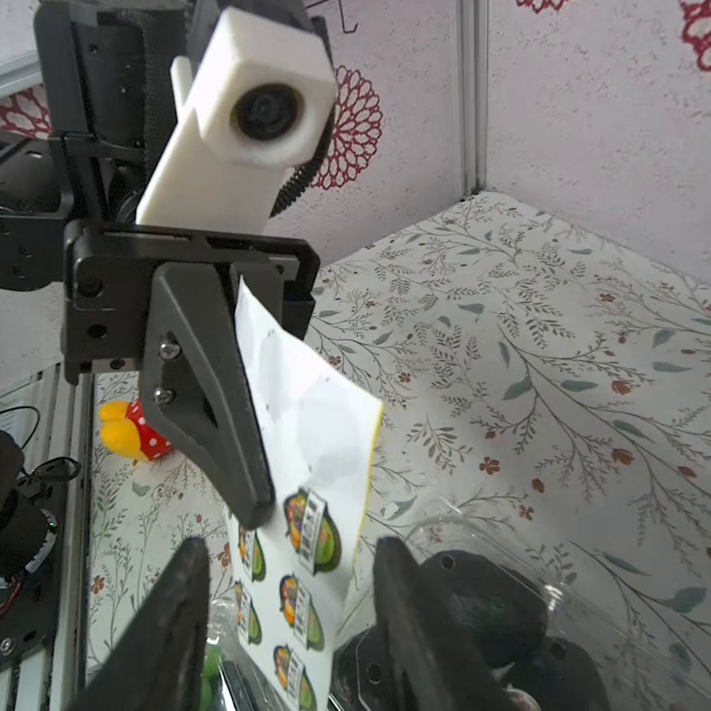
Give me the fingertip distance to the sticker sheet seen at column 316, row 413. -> 3.1 cm
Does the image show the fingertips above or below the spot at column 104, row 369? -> below
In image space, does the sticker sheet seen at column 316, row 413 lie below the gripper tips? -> no
